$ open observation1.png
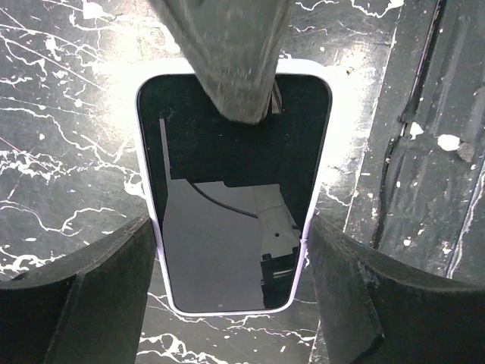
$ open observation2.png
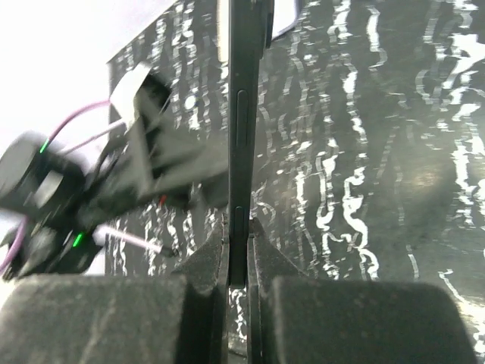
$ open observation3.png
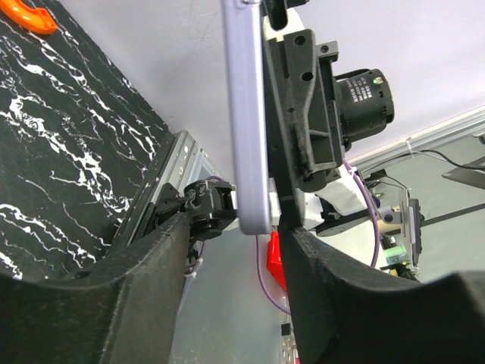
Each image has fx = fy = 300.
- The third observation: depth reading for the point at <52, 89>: 18 inches.
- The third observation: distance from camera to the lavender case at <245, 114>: 4 inches.
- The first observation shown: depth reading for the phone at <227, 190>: 5 inches.
